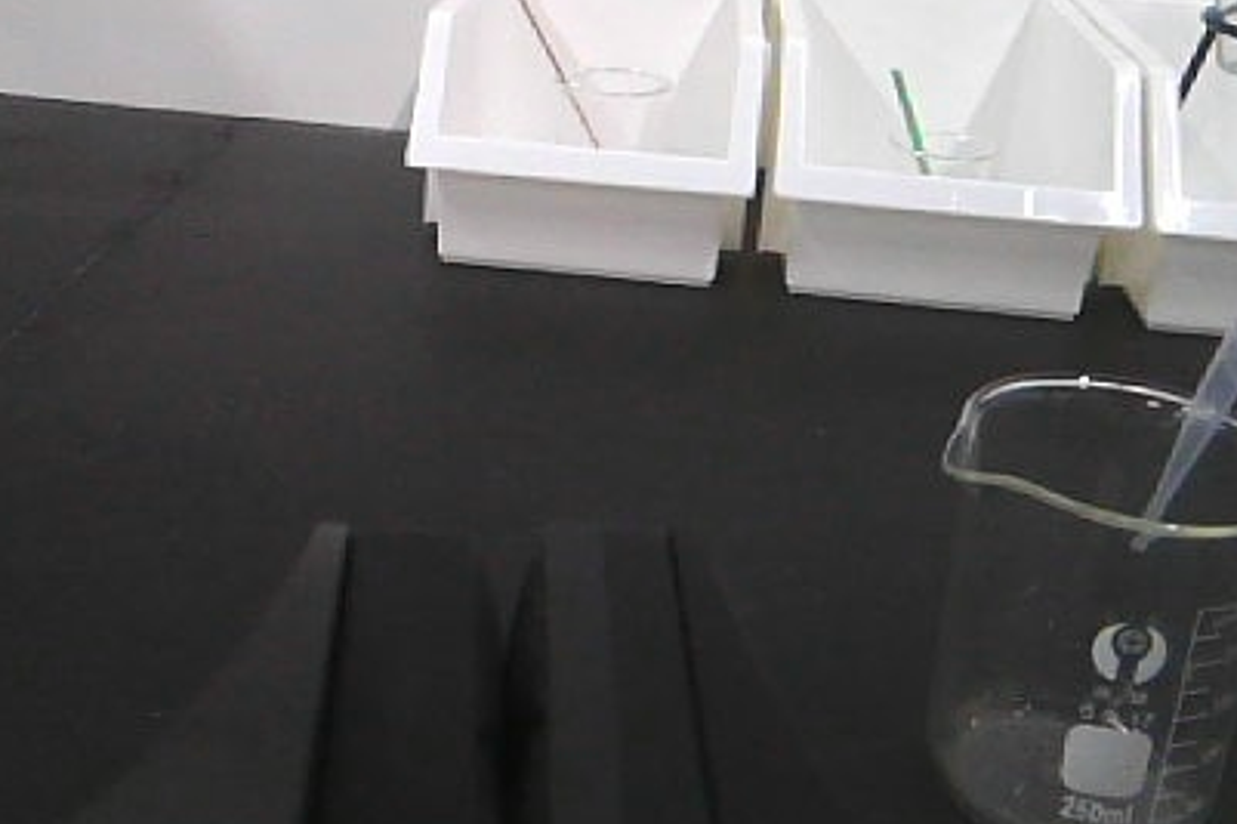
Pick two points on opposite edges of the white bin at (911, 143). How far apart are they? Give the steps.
True size ≈ 15.3 cm
Endpoints: (778, 135), (1141, 158)
Size in pixels = √((1141 - 778)² + (158 - 135)²) = 364 px
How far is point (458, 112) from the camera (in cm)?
70.3
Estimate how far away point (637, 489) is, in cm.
52.4
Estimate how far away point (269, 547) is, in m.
0.479
